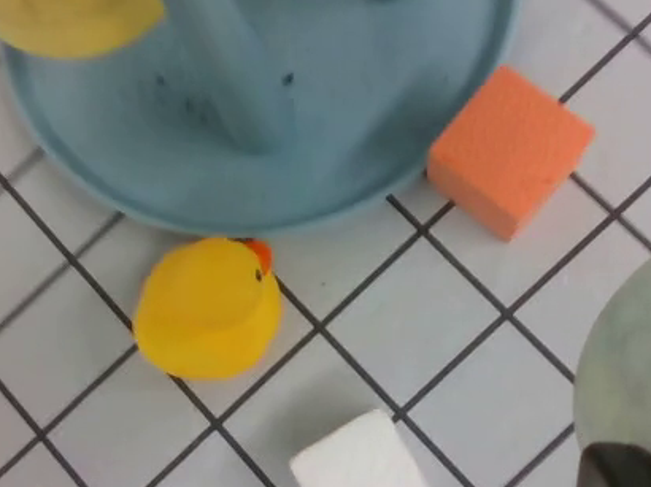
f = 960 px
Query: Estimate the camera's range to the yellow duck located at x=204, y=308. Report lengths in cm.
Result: 30.0
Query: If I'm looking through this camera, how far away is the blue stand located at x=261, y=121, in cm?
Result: 32.2
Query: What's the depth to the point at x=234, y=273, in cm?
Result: 29.6
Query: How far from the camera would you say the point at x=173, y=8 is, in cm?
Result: 25.4
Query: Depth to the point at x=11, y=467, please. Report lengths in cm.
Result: 33.1
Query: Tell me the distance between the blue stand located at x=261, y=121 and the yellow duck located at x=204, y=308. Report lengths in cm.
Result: 6.7
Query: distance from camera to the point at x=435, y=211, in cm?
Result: 33.4
